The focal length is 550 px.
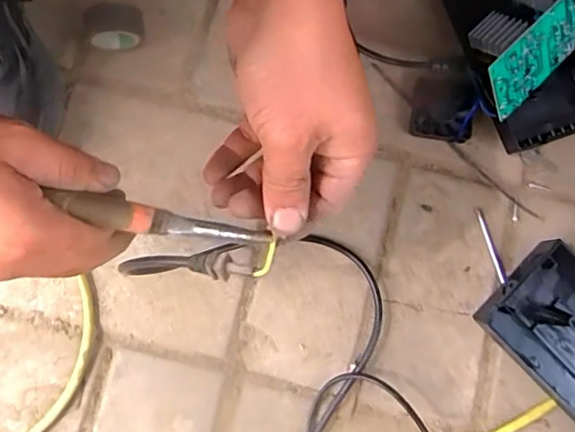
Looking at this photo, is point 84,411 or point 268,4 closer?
point 268,4

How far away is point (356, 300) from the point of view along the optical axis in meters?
0.455

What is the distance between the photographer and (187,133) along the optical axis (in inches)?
18.39

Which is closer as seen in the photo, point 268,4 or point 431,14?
point 268,4

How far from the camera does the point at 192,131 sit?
46.8 cm

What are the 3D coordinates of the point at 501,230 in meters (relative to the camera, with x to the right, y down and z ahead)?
(0.176, 0.010, 0.456)

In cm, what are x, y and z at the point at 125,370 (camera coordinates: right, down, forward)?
(-12.7, 11.9, 45.0)

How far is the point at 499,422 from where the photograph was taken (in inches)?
17.49

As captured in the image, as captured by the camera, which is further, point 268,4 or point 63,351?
point 63,351

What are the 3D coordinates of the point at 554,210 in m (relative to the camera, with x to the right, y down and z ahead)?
(0.222, -0.006, 0.458)

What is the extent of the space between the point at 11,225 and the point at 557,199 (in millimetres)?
411

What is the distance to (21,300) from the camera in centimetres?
45.3

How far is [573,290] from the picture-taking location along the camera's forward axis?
43.2 cm

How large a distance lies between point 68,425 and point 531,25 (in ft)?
1.511

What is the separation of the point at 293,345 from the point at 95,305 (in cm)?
16.2

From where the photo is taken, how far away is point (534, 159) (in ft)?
1.516

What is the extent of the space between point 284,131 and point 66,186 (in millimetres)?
111

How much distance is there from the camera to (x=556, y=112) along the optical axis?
1.517ft

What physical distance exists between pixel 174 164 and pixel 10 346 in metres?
0.191

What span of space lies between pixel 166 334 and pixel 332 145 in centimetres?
26.1

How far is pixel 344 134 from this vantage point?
0.816 feet
